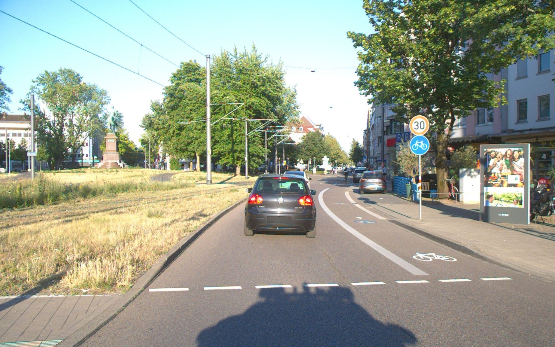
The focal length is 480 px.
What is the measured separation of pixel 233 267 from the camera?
7.98m

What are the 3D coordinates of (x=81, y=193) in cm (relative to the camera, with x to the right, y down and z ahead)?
(-924, 88, 2292)

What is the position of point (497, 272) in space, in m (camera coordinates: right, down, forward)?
(3.60, 1.54, 7.89)

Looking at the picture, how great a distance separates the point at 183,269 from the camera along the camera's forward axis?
7681 millimetres

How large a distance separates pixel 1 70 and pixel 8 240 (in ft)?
268

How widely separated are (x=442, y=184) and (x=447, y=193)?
1.65ft

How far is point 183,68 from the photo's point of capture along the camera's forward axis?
7171 centimetres

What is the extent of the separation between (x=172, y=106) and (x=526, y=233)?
2494 inches

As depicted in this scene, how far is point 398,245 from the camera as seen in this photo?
35.5 feet

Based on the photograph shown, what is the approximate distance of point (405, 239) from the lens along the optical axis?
11688 mm

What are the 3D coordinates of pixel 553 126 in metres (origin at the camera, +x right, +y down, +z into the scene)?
(17.59, -2.85, 30.71)

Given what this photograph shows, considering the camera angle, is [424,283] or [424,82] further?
[424,82]

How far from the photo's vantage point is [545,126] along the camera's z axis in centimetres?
3138

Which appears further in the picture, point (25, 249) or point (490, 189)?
point (490, 189)

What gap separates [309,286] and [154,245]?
3.51 m

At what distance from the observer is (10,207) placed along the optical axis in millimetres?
17989

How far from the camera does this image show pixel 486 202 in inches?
598

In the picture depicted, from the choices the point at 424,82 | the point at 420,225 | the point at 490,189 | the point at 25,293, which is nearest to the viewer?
the point at 25,293

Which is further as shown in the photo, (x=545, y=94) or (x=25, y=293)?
(x=545, y=94)

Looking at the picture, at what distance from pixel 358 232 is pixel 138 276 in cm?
728

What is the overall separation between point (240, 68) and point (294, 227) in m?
52.0

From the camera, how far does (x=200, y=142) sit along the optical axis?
64032 millimetres

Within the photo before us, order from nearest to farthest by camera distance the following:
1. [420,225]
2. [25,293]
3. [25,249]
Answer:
[25,293]
[25,249]
[420,225]
